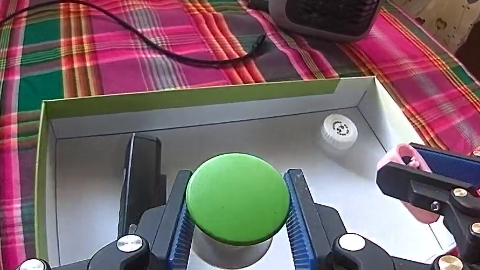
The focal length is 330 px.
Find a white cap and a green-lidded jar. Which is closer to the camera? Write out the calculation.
White cap: at (339, 133), depth ≈ 22.2 cm
Green-lidded jar: at (237, 196), depth ≈ 9.9 cm
Comparison: 9.9 < 22.2
Closer: green-lidded jar
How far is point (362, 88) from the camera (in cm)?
25.6
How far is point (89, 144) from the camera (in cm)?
19.3
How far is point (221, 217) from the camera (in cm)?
9.4
